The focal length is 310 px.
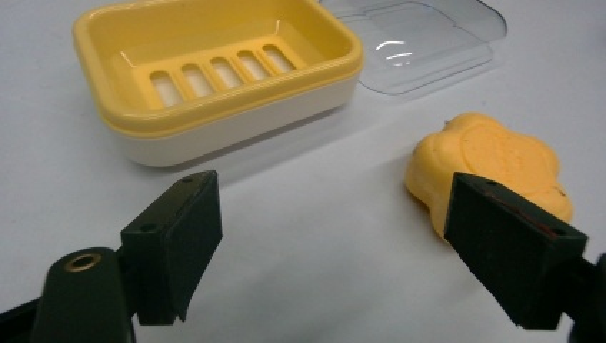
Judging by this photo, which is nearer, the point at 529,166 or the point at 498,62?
the point at 529,166

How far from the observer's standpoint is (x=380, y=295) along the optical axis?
0.407 ft

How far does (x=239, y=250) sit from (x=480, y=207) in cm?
9.0

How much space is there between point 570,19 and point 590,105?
14.0cm

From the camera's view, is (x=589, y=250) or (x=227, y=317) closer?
(x=227, y=317)

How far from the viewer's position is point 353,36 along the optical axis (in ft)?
0.547

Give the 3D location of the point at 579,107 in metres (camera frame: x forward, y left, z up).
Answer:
(0.215, -0.193, 0.045)

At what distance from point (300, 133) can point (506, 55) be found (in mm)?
194

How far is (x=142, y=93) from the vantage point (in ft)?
0.534

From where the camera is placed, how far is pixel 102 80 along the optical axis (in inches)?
4.96

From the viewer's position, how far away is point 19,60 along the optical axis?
17.9 cm

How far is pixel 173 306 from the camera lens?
2.58 inches

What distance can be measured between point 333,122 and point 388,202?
0.185 feet

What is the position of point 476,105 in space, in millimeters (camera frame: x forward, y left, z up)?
(203, -114, 44)

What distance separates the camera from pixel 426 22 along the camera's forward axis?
262 millimetres

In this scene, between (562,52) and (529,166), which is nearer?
(529,166)

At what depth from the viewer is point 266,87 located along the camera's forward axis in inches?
5.36
